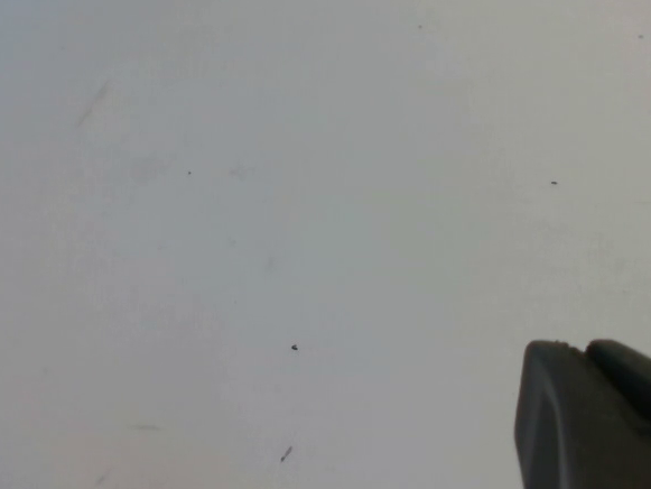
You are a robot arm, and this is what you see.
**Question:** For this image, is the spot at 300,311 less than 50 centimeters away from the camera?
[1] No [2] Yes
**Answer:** [2] Yes

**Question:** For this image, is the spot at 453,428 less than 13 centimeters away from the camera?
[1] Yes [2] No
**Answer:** [2] No

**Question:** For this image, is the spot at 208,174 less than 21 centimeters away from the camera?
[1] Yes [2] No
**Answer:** [2] No

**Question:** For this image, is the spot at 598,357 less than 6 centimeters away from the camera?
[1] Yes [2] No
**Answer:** [2] No

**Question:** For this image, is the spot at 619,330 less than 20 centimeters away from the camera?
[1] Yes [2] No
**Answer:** [2] No

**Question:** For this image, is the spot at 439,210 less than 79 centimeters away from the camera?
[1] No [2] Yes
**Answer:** [2] Yes

